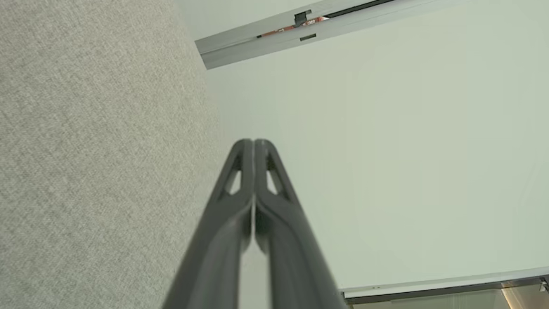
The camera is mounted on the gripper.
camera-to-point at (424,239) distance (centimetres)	112.9
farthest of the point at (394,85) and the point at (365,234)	point at (365,234)
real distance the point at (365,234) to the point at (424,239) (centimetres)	18.1
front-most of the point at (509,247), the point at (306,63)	point at (306,63)
